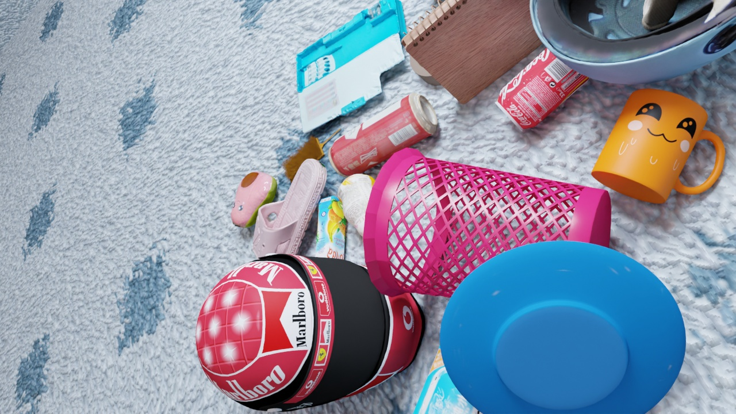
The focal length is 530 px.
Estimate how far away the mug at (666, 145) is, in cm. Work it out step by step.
Edge pixels: (615, 123), (719, 176)
Physical size across the view: about 12.2 cm
Size in pixels = sqrt((719 - 615)^2 + (176 - 123)^2) = 117 px
Depth = focal length * physical size / size in pixels = 530 * 12.2 / 117 = 55.3 cm
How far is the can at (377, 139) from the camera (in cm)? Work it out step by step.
Edge pixels: (331, 163), (433, 107)
Physical size across the view: about 17.6 cm
Size in pixels = sqrt((433 - 331)^2 + (163 - 107)^2) = 116 px
Depth = focal length * physical size / size in pixels = 530 * 17.6 / 116 = 80.4 cm
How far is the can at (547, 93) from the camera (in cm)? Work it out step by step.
Edge pixels: (509, 117), (566, 64)
Physical size across the view: about 9.7 cm
Size in pixels = sqrt((566 - 509)^2 + (117 - 64)^2) = 78 px
Depth = focal length * physical size / size in pixels = 530 * 9.7 / 78 = 65.9 cm
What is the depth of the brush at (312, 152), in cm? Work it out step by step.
Edge pixels: (288, 178), (340, 128)
Physical size across the view: about 12.7 cm
Size in pixels = sqrt((340 - 288)^2 + (178 - 128)^2) = 72 px
Depth = focal length * physical size / size in pixels = 530 * 12.7 / 72 = 93.5 cm
